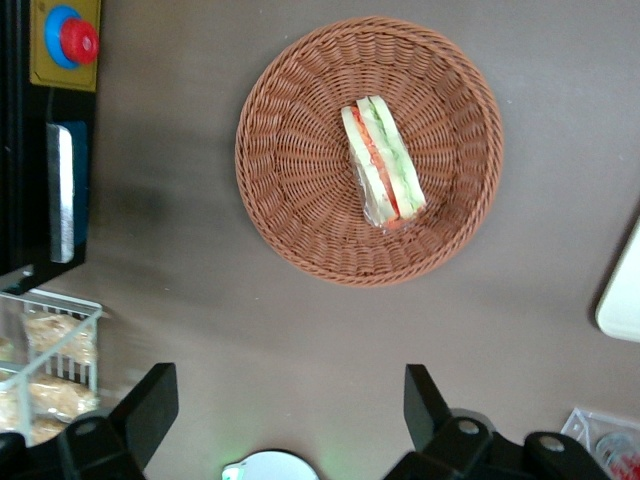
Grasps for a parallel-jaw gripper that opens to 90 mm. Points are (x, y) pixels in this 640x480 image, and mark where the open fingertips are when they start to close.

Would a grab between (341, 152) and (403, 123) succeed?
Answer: Yes

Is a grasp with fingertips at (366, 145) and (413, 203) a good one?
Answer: No

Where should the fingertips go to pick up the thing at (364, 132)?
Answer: [[355, 189], [427, 160]]

